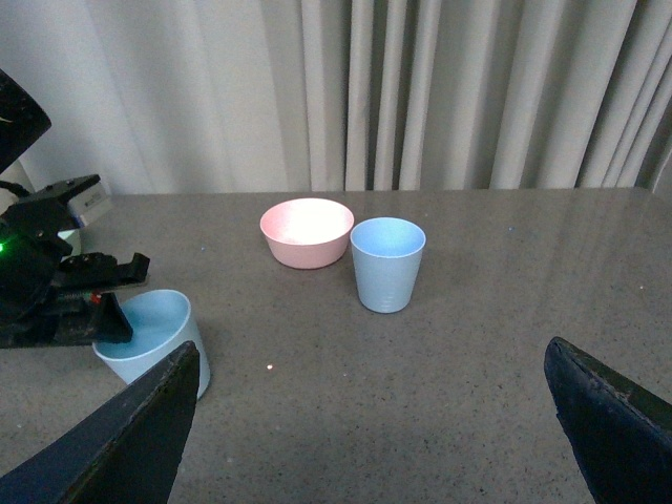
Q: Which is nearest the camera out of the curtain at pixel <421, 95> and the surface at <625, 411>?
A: The surface at <625, 411>.
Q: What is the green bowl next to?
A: The bowl is pink, and it's next to a blue cup.
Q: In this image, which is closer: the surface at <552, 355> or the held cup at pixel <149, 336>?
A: The surface at <552, 355>.
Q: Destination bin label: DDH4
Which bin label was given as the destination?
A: DDH4
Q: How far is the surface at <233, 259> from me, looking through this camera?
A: 53.8 cm.
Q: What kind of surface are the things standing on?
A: A flat, speckled grey surface
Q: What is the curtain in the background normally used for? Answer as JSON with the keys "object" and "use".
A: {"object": "curtain", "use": "covering a window or screening off an area"}
